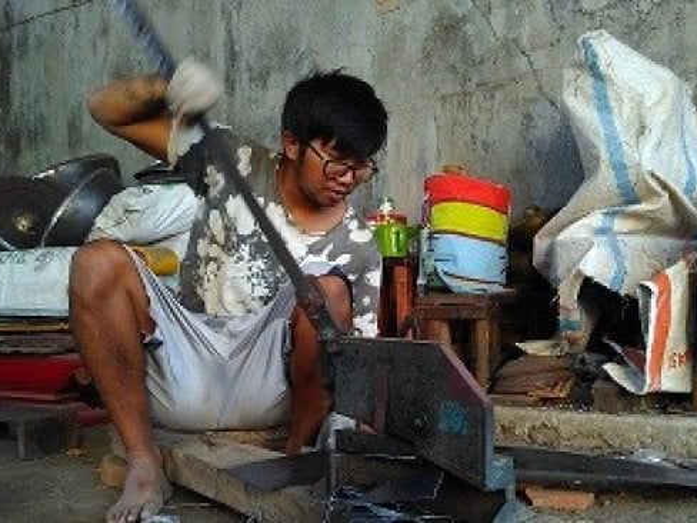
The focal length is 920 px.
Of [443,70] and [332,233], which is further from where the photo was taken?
[443,70]

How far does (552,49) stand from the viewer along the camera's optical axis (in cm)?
442

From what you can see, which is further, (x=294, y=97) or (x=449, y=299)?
(x=449, y=299)

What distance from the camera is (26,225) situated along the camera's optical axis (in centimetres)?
645

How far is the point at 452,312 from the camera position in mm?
3794

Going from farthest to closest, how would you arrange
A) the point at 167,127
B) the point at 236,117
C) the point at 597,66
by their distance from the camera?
1. the point at 236,117
2. the point at 597,66
3. the point at 167,127

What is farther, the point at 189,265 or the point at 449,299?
the point at 449,299

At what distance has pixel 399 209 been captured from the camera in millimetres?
5146

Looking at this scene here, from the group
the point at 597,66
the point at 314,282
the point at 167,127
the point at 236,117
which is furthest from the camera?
the point at 236,117

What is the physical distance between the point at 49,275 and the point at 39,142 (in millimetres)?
3202

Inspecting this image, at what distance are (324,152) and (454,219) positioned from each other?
135cm

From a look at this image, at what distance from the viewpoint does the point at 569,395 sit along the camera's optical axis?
3347mm

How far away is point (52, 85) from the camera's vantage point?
26.3ft

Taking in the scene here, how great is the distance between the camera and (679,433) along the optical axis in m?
2.94

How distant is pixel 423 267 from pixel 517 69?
1191 mm

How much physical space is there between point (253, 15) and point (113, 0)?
5.15 feet

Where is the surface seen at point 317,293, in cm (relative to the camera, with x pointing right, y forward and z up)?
(-8, 237, -8)

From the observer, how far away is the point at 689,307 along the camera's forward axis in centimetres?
314

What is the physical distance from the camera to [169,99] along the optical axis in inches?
104

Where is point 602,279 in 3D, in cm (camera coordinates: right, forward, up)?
(91, 331, -6)

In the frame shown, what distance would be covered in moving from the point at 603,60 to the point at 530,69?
37.8 inches

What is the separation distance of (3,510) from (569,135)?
2.92 metres

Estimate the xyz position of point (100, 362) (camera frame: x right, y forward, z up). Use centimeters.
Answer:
(-72, 272, -29)
